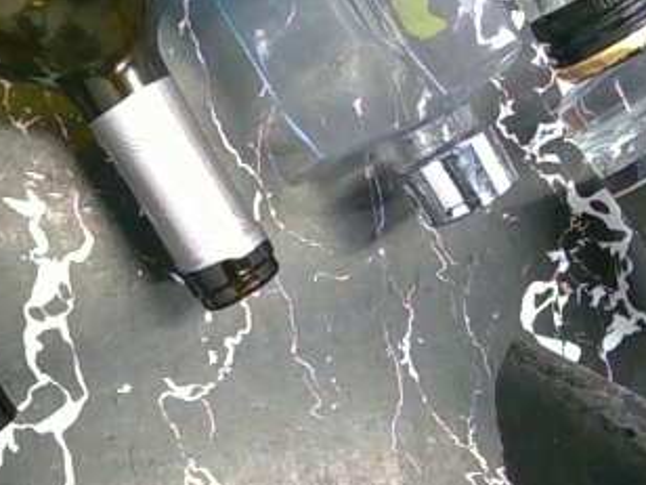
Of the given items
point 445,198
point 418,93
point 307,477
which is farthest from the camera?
point 307,477

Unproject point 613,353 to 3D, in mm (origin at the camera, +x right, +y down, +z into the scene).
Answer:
(114, 44, 373)

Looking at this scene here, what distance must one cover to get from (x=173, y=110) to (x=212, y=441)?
0.389ft

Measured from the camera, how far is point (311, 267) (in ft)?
1.088

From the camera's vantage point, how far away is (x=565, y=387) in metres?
0.122

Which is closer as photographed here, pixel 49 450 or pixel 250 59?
pixel 49 450

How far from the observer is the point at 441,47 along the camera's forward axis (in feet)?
0.898

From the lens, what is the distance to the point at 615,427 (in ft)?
0.351

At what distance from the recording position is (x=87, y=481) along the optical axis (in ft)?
0.977

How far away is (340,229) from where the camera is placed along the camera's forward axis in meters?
0.337

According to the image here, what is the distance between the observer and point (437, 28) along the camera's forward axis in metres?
0.275

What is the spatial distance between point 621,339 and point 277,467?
15.1 centimetres

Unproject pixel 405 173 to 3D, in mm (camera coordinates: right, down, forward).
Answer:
(26, -22, 298)

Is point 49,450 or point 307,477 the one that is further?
point 307,477

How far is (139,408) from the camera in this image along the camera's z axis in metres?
0.306

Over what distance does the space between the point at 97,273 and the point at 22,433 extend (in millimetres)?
58

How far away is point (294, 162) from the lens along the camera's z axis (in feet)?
1.091

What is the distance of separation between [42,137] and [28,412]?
3.64 inches

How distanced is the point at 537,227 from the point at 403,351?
0.246 ft

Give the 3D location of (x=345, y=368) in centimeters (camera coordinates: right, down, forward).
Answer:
(0.7, 4.6, 33.3)

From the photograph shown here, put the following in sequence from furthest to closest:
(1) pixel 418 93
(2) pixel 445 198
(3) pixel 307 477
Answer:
(3) pixel 307 477
(2) pixel 445 198
(1) pixel 418 93

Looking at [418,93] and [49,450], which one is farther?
[49,450]

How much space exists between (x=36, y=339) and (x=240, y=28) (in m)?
0.131
